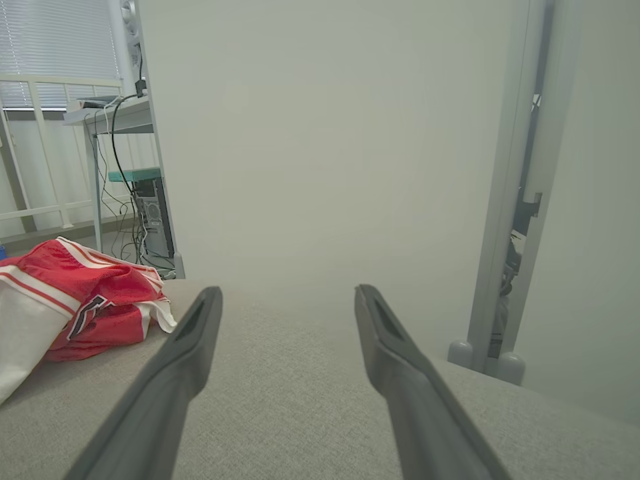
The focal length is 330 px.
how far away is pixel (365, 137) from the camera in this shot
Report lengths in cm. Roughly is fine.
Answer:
57 cm.
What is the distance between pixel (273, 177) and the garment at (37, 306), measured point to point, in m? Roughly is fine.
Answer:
0.51 m.
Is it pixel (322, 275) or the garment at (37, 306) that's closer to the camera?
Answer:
The garment at (37, 306).
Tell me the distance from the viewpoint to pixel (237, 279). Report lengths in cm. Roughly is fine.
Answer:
89 cm.
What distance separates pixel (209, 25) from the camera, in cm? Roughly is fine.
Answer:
70 cm.
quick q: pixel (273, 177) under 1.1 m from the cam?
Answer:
Yes.
